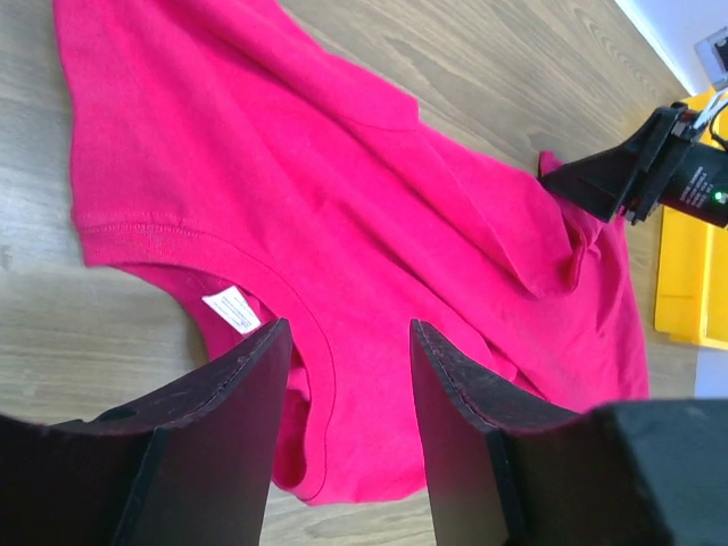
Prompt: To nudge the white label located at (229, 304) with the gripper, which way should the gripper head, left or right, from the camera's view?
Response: Left

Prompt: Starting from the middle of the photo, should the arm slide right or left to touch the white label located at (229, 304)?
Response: Left

